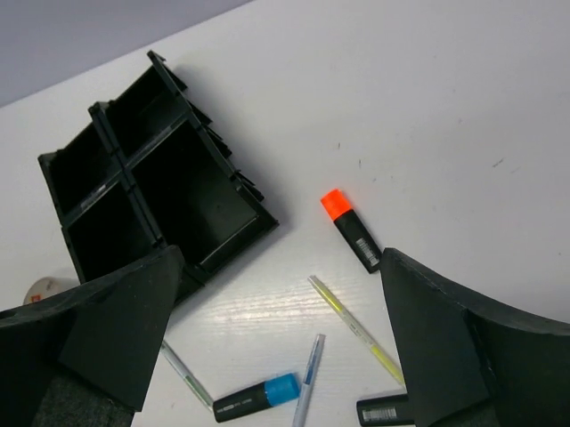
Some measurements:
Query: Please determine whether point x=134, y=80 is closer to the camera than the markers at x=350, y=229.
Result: No
